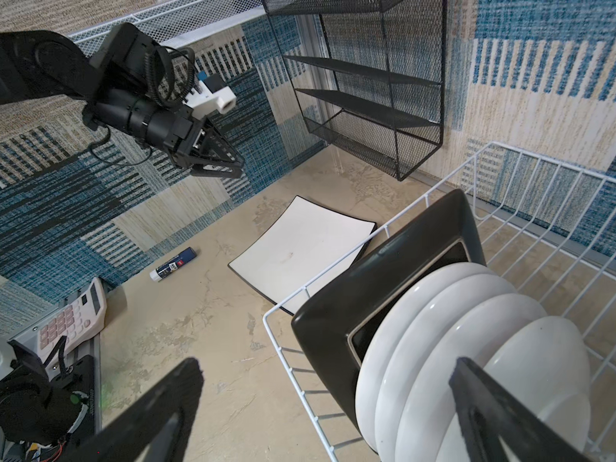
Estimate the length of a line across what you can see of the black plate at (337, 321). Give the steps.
Physical size ≈ 20.2 cm
Edge pixels: (319, 377), (465, 194)
Size in pixels = √((465 − 319)² + (377 − 194)²) = 234 px
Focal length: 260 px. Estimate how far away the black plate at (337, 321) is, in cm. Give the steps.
Depth = focal length × physical size ÷ size in pixels = 260 × 20.2 ÷ 234 = 22.4 cm
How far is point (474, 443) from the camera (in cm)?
8.2
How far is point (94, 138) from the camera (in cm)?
52.4
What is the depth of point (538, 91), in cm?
36.9
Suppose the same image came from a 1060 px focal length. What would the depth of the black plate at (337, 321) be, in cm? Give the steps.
Depth = focal length × physical size ÷ size in pixels = 1060 × 20.2 ÷ 234 = 91.5 cm
